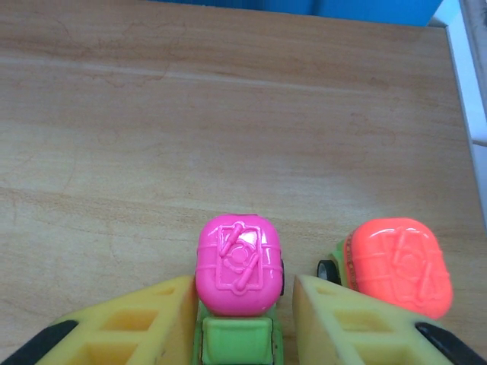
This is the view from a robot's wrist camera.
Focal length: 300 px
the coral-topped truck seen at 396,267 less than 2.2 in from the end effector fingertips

Yes

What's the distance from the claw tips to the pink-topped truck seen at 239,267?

0.6 in

